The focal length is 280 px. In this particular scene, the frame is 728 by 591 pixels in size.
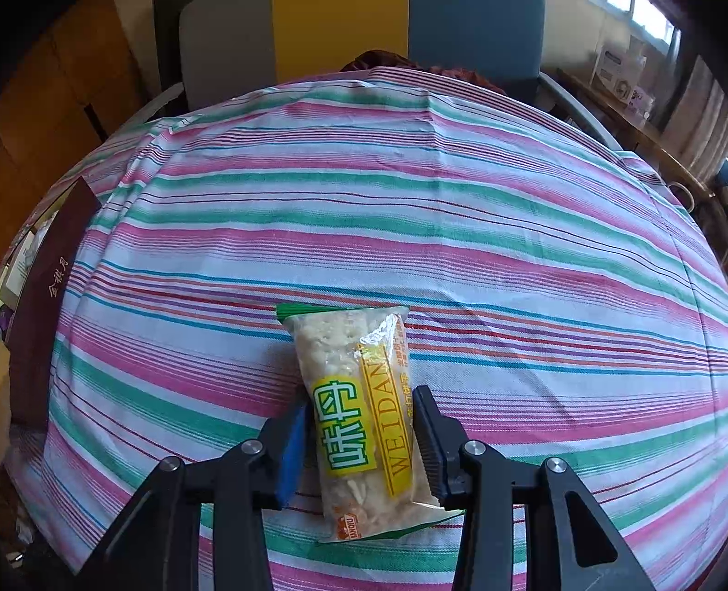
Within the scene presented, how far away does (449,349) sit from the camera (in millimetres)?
129

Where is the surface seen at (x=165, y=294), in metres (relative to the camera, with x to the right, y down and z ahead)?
(-0.125, -0.003, 0.147)

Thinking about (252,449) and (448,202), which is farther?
(448,202)

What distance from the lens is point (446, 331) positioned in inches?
5.30

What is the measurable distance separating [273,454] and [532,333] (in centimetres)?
13.6

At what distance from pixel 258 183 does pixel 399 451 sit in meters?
0.200

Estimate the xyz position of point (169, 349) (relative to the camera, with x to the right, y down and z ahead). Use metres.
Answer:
(-0.109, 0.028, 0.129)

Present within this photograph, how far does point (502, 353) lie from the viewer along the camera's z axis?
0.128 meters

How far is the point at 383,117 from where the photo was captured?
0.787 ft

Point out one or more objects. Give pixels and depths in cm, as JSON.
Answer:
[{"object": "cloth", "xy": [410, 205], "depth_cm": 17.6}, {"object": "snack packet", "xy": [359, 398], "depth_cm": 9.6}]

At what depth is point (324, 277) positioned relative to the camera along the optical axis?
0.151 meters

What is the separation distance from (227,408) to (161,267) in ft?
0.372

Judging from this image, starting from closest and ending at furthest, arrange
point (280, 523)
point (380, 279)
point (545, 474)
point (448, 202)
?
point (545, 474) < point (280, 523) < point (380, 279) < point (448, 202)

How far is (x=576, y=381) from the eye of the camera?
11.8 centimetres

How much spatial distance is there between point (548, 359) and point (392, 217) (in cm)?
12.4

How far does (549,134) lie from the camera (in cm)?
25.2

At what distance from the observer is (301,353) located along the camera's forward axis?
10.8cm

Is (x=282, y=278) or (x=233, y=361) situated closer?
(x=233, y=361)
